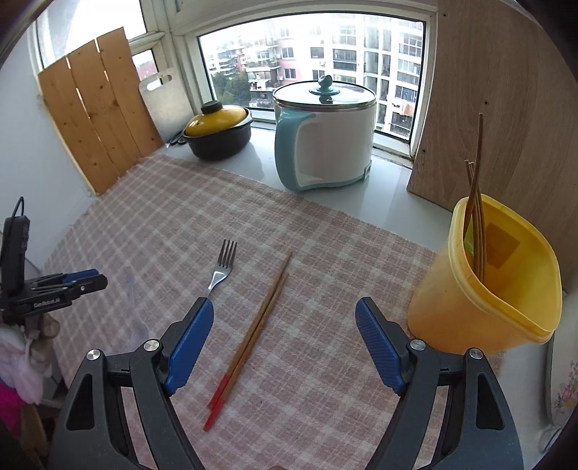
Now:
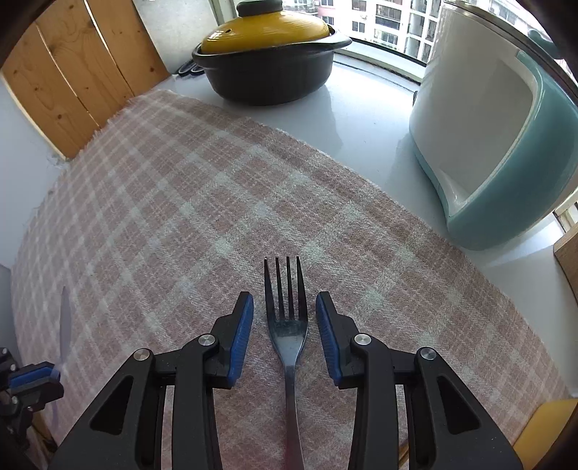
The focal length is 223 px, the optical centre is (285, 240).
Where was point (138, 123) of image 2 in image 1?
[151, 172]
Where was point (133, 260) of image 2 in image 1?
[159, 225]
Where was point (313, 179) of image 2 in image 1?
[235, 185]
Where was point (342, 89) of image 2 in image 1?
[257, 145]
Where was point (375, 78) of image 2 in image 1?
hidden
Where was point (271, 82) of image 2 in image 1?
[219, 148]
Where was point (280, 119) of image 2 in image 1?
[225, 165]
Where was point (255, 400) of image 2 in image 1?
[209, 258]
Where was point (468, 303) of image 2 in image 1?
[305, 213]
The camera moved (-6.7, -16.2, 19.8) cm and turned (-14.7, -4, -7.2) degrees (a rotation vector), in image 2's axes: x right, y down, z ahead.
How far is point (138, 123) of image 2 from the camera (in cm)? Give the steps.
Same point in image 1: (151, 172)
Lens distortion: too large to triangulate
Estimated depth ≈ 24.0 cm
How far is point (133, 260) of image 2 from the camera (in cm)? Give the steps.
Same point in image 1: (159, 225)
Lens distortion: too large to triangulate
Estimated depth ≈ 15.4 cm
